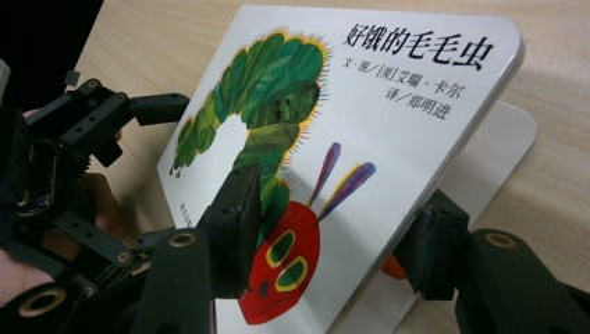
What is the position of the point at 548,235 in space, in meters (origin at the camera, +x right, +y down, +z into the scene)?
(0.086, 0.023, 0.101)

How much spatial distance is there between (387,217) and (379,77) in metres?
0.039

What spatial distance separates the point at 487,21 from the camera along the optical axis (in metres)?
0.066

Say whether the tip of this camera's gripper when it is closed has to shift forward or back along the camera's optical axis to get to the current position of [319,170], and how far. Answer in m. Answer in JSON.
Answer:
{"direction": "back", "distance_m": 0.020}

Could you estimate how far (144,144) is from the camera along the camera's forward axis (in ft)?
0.863

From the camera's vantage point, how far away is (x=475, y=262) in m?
0.064

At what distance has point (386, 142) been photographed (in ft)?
0.257

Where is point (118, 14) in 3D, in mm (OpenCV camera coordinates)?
(-204, -179, 349)

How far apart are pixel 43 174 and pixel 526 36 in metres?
0.247

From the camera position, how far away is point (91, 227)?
17.7cm

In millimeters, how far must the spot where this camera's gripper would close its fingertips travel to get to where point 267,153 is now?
24

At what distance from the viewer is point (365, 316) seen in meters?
0.130

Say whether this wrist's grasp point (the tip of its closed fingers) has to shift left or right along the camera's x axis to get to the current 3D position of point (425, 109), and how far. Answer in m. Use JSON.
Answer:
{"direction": "right", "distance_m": 0.023}

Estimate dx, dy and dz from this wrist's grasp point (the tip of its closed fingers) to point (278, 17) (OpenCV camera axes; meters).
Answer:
(-0.016, -0.083, 0.038)

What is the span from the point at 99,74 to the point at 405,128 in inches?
15.22

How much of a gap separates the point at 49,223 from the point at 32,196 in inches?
0.69

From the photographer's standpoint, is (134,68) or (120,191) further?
(134,68)

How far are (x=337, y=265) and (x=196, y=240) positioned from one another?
0.122ft

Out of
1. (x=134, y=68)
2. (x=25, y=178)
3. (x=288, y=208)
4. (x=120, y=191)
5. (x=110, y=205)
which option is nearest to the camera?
(x=288, y=208)

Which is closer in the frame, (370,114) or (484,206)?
(370,114)

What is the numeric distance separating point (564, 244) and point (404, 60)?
8.2cm

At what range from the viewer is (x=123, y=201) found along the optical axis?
266 mm

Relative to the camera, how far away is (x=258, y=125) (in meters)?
0.133

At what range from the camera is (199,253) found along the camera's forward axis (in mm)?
63

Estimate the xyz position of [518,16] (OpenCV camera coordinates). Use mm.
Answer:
(89, -60, 118)

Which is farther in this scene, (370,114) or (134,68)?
(134,68)

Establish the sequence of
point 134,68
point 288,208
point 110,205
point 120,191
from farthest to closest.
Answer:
point 134,68
point 120,191
point 110,205
point 288,208
